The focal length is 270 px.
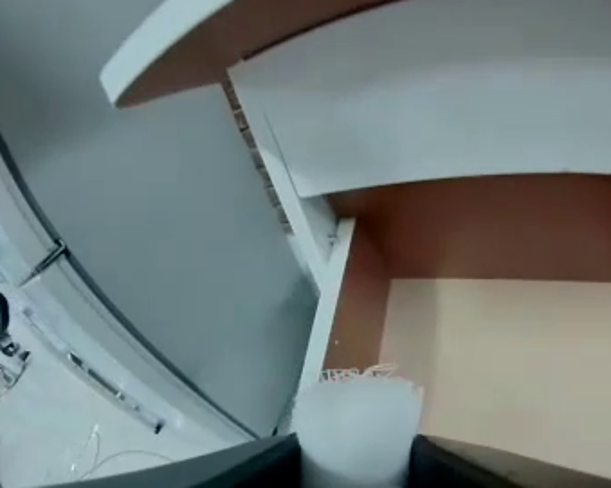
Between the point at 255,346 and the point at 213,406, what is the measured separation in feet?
0.65

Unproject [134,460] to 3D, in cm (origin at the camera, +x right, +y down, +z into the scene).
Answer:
(-62.0, 68.4, 68.4)

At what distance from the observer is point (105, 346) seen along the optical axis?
38.5 centimetres

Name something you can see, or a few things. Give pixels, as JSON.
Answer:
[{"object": "open drawer", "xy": [530, 350]}]

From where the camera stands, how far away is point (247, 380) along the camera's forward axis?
0.66 metres

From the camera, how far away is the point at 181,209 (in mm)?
570

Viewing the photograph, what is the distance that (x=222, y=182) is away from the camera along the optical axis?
2.224 feet

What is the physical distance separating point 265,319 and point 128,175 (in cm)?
49.4

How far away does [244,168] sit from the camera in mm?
748

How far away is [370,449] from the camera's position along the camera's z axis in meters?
0.07

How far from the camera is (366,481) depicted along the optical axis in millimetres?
72

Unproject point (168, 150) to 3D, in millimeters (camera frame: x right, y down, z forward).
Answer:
(-282, -198, 552)

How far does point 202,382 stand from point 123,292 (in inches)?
10.14

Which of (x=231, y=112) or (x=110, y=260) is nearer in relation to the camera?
(x=110, y=260)

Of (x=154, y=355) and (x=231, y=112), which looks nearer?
(x=154, y=355)

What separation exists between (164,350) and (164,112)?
476 mm

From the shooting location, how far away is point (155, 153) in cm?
52.6

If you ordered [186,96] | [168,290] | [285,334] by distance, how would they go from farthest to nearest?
[285,334]
[186,96]
[168,290]
